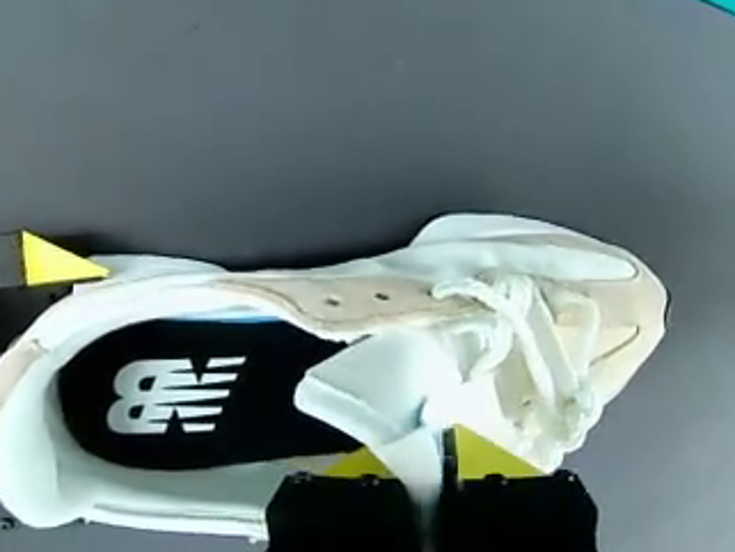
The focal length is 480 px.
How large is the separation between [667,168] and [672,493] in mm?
261

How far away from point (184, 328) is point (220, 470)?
57 millimetres

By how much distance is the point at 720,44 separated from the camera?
0.269 meters

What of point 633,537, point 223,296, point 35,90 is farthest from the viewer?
point 633,537

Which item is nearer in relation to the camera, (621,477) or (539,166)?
(539,166)

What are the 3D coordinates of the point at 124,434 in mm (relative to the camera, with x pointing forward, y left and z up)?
(166, 97, -62)

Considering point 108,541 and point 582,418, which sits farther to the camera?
point 108,541

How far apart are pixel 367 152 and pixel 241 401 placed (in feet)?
0.407

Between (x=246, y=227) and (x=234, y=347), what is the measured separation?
0.187 ft

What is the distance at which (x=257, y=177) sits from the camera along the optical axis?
0.688 feet

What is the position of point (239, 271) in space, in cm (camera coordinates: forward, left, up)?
(21.3, 5.8, 0.2)

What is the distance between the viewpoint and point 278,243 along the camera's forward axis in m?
0.216

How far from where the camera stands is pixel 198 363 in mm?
178

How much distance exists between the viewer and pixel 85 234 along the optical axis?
0.194 meters

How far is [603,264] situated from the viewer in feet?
0.621

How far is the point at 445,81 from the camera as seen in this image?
8.81 inches

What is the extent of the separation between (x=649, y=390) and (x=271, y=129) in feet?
0.938

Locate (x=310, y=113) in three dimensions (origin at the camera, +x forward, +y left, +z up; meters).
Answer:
(0.211, 0.028, 0.074)

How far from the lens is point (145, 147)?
196 millimetres

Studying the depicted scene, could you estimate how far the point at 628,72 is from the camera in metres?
0.249

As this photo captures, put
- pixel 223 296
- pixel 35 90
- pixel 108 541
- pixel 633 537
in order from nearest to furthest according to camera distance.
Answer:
pixel 223 296 → pixel 35 90 → pixel 108 541 → pixel 633 537

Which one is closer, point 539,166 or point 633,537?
point 539,166

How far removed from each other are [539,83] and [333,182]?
0.126 meters
